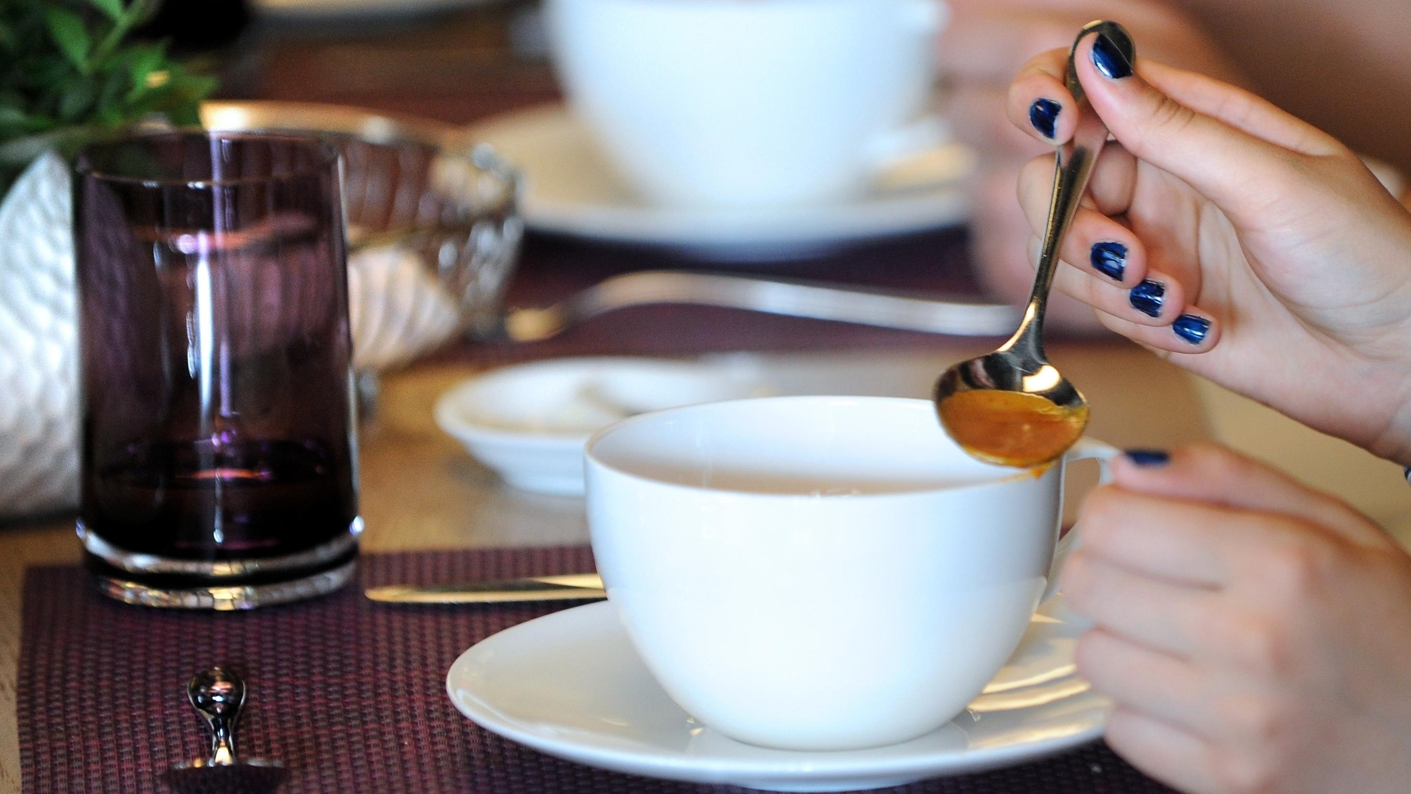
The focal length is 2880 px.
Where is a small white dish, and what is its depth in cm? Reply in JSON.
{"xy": [657, 739], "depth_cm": 68.5}
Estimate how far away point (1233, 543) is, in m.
0.682
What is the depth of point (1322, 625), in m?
0.679
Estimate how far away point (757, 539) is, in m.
0.652
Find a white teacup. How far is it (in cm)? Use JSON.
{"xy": [818, 562], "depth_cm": 65.3}
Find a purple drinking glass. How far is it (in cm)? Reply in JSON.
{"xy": [215, 371], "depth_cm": 78.5}
